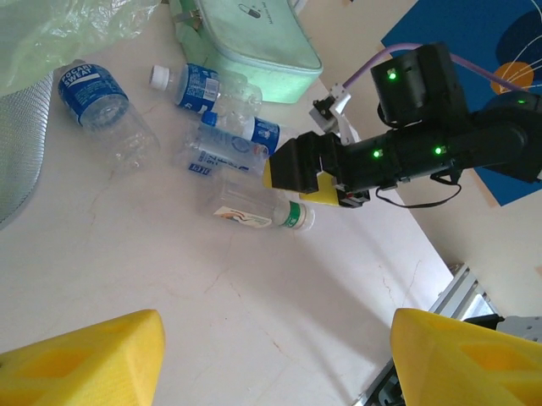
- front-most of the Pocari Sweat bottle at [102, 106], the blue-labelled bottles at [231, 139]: Pocari Sweat bottle
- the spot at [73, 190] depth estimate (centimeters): 36.4
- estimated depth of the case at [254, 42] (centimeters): 52.0
